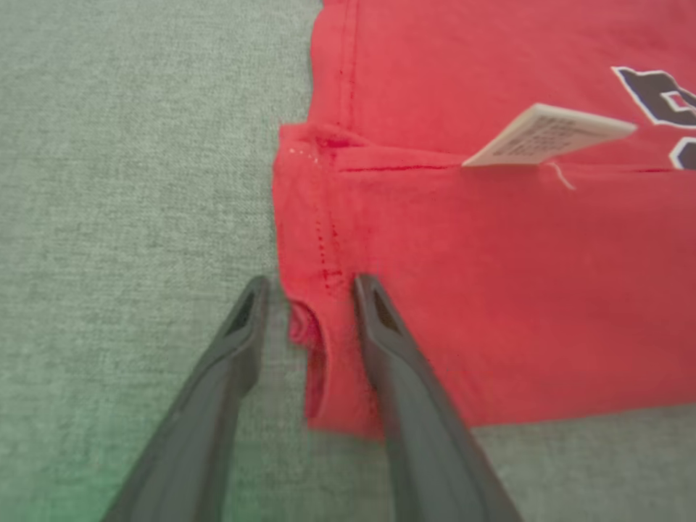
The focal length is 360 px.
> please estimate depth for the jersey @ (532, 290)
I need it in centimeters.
11.2 centimeters
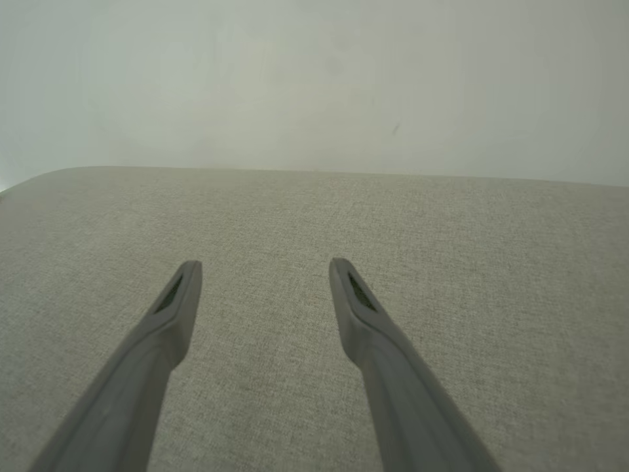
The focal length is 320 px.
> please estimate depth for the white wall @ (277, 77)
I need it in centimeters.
47.3 centimeters
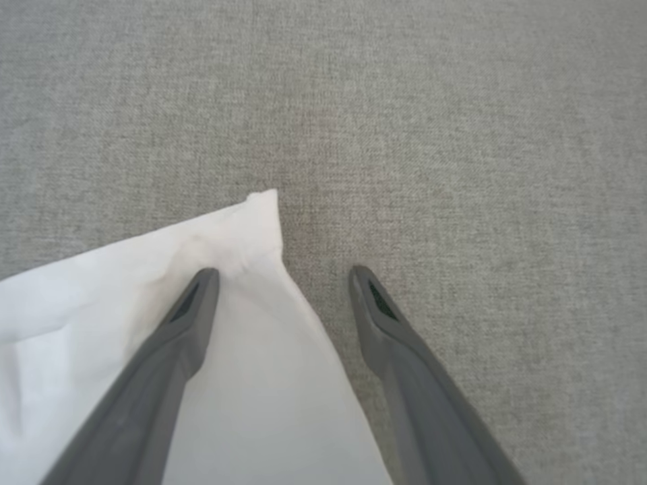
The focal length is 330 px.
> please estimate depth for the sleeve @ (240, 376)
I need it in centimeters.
8.9 centimeters
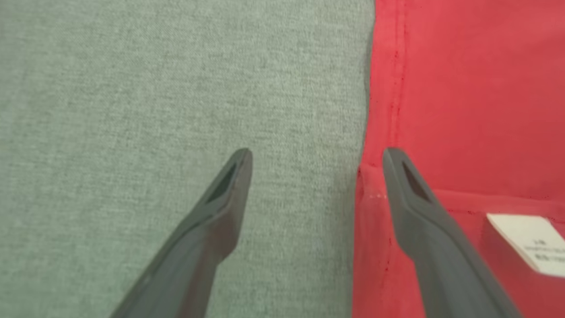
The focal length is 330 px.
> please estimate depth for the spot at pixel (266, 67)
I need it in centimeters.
15.9 centimeters
